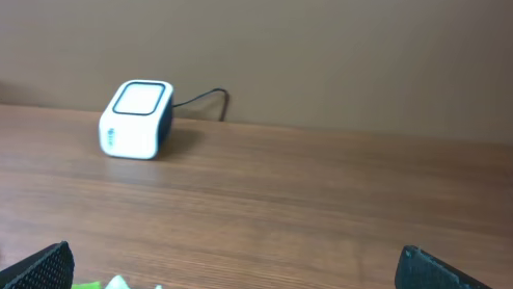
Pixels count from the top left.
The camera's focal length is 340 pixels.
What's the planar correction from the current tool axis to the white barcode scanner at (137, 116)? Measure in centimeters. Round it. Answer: Left by 15cm and down by 11cm
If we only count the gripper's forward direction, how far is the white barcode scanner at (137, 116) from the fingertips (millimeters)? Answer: 389mm
